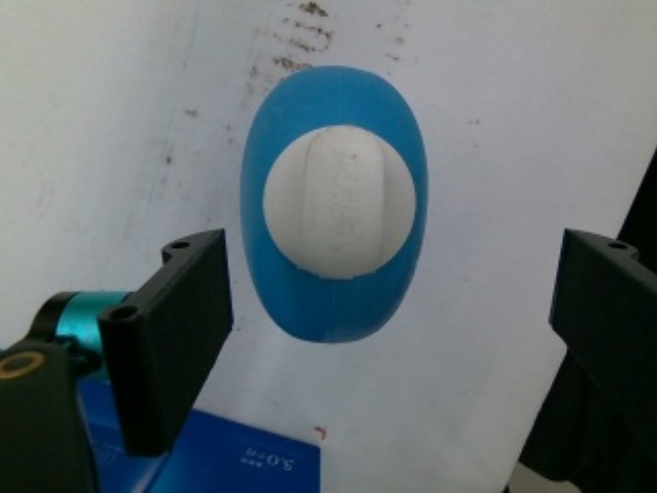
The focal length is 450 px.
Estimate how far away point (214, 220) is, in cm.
28.2
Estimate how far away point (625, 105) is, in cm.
28.7
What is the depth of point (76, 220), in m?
0.276
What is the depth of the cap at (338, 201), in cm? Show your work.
True size ≈ 3.2 cm
Opposite edges: (338, 126), (338, 278)
Apparent size = 278 − 126 = 152 px
Depth = focal length × true size / apparent size = 450 × 3.2 / 152 = 9.5 cm
